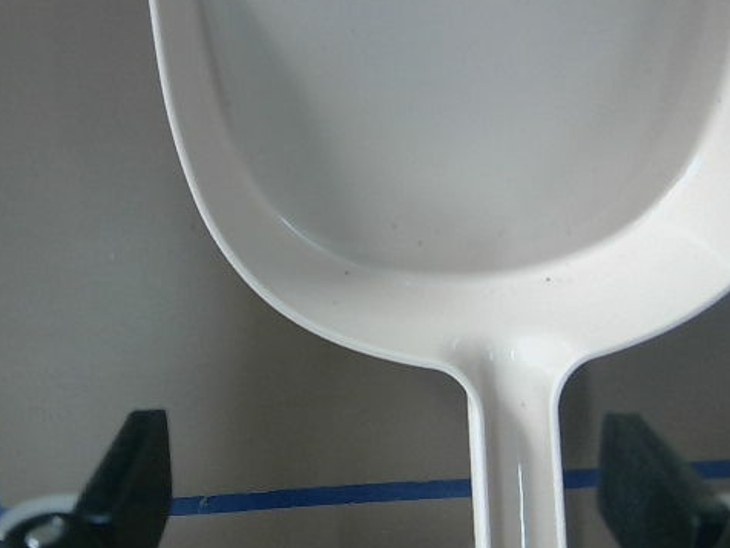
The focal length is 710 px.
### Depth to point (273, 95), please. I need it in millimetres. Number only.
273

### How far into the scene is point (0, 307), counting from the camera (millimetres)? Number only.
293

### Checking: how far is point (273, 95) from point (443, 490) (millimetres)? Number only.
187

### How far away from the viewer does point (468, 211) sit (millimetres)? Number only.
294

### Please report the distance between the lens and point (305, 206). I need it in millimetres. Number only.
289

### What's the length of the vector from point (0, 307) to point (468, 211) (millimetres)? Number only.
200

